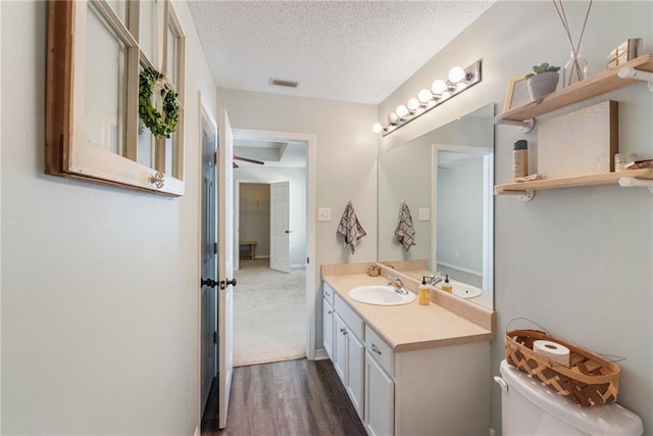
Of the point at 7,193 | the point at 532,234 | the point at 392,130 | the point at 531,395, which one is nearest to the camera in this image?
the point at 7,193

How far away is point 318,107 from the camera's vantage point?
8.78 ft

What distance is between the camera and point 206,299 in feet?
6.95

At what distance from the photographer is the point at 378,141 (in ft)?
9.22

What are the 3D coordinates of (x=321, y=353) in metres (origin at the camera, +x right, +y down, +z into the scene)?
(-0.04, 1.26, 2.70)

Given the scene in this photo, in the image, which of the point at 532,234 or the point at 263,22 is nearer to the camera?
the point at 532,234

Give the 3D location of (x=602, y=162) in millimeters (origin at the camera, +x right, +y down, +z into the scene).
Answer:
(952, -190, 1000)

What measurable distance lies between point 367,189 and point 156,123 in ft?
6.90

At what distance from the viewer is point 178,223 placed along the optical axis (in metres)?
1.30

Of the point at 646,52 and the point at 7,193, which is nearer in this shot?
the point at 7,193

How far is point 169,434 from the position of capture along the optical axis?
120 centimetres

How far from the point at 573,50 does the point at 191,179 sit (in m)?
1.79

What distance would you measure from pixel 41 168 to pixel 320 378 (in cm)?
241

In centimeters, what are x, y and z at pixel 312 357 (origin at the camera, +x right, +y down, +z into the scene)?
(-13, 129, 267)

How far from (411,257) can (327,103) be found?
1.58 metres

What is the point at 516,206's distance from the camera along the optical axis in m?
1.37

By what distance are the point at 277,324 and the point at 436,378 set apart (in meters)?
2.42

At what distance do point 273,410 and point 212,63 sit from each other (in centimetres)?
249

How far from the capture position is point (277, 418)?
1.93 meters

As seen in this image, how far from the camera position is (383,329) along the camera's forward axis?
1479 millimetres

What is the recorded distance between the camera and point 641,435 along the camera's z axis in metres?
0.88

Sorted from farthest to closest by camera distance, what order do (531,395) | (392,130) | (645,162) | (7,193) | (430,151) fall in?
(392,130) > (430,151) > (531,395) > (645,162) > (7,193)

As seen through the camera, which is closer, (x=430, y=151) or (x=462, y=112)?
(x=462, y=112)
